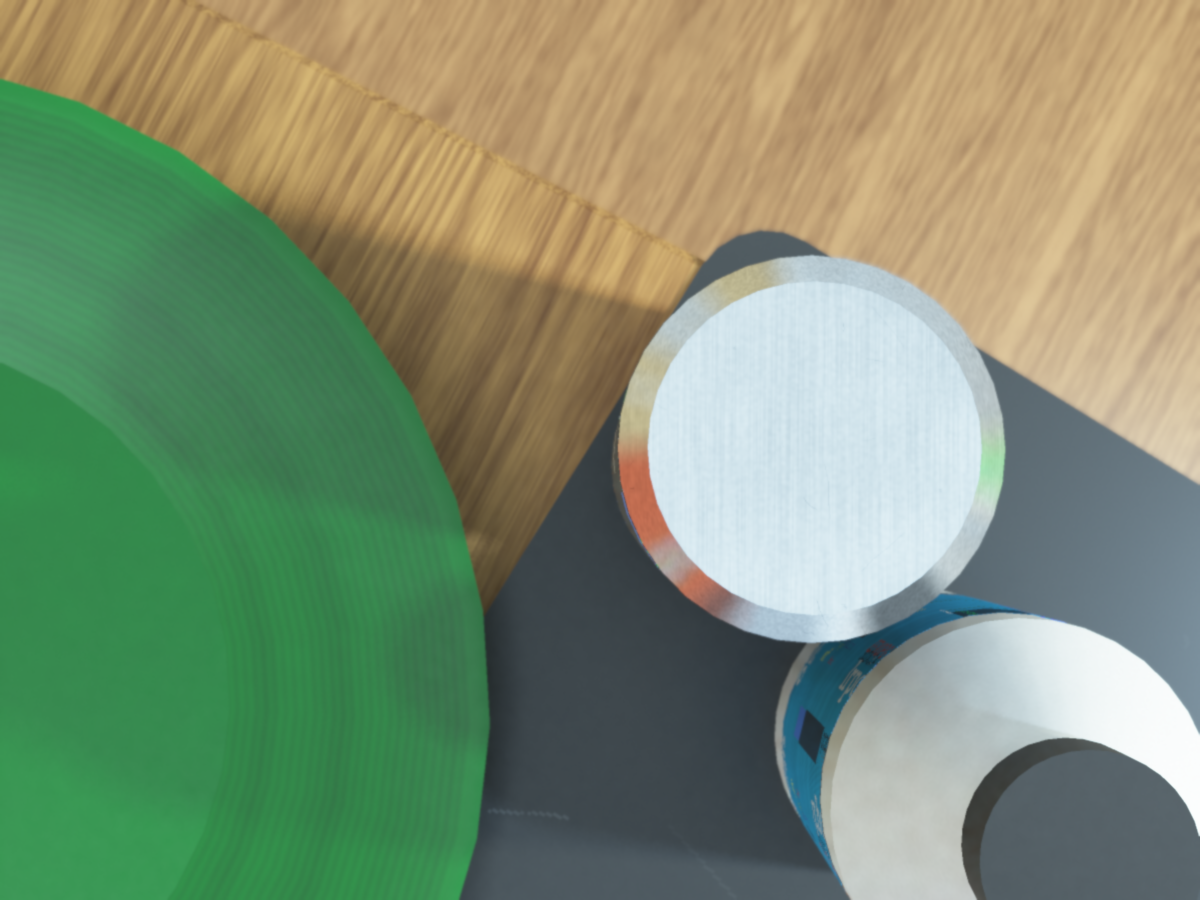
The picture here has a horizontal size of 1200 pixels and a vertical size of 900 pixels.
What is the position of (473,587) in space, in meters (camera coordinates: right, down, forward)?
(-0.025, 0.027, 0.367)

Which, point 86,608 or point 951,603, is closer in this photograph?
point 951,603

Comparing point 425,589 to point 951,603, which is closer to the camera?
point 951,603

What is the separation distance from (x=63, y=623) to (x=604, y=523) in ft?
0.37

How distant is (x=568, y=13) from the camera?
1.00m

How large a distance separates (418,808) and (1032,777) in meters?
0.15

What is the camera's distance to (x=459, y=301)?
0.39 m

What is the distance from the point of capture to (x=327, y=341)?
37.0cm

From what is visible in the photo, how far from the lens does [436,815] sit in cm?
36.8

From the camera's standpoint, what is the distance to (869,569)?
9.96 inches

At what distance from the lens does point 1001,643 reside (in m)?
0.29

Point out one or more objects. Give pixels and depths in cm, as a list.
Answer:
- bottle (991,761): 26.9 cm

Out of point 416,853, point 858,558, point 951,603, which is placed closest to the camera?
point 858,558

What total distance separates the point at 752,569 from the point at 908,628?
74 millimetres

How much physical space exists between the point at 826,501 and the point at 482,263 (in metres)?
0.15

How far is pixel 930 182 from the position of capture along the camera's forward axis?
1001 millimetres

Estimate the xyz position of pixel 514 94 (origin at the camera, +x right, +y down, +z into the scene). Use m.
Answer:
(-0.046, -0.190, 1.002)

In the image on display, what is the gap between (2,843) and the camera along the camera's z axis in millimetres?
382
